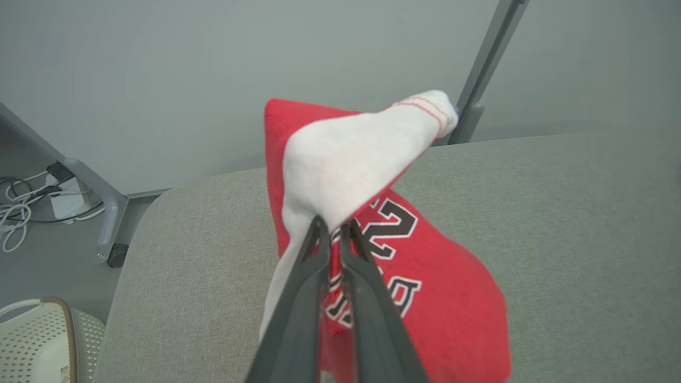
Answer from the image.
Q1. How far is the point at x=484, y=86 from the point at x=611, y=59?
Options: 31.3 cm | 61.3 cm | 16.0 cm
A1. 31.3 cm

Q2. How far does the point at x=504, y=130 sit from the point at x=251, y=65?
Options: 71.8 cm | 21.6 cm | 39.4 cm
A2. 71.8 cm

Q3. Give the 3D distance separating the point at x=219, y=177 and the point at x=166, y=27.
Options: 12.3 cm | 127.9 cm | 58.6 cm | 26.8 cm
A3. 26.8 cm

